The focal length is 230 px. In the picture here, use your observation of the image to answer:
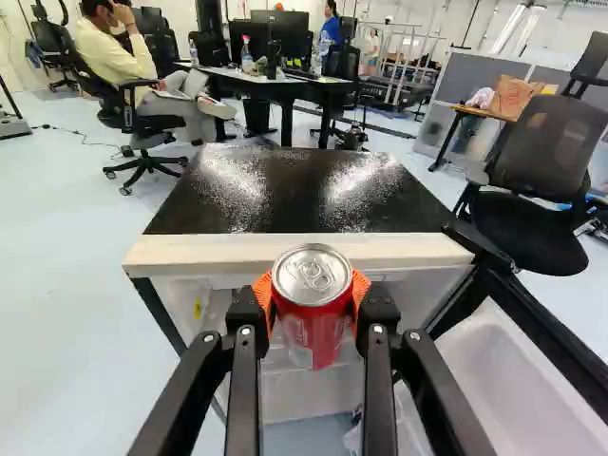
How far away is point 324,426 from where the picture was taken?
0.78 metres

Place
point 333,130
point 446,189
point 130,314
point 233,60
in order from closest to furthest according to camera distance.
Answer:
point 130,314, point 233,60, point 446,189, point 333,130

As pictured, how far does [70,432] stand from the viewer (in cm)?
67.1

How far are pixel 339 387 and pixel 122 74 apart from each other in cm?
186.4

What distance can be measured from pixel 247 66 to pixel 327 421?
7.737 feet

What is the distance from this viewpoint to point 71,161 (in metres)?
2.07

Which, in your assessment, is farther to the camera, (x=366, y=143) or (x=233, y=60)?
(x=366, y=143)

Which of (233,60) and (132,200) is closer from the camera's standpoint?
(132,200)

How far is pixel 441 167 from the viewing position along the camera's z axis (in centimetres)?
289.2

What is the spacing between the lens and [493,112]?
2.17 m

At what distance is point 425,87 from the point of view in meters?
4.88

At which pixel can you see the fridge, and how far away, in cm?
(299,195), 37.9 cm

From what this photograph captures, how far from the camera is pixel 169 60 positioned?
2241 mm

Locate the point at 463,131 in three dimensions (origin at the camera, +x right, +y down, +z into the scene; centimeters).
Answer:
(187.8, -133.5, 282.2)

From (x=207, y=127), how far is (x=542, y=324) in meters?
2.15

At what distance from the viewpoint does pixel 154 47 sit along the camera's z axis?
7.205 ft

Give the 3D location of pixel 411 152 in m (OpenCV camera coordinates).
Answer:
(1.410, -1.224, 3.244)

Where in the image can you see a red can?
(312, 300)

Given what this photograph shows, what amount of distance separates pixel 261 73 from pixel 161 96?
71.8 centimetres
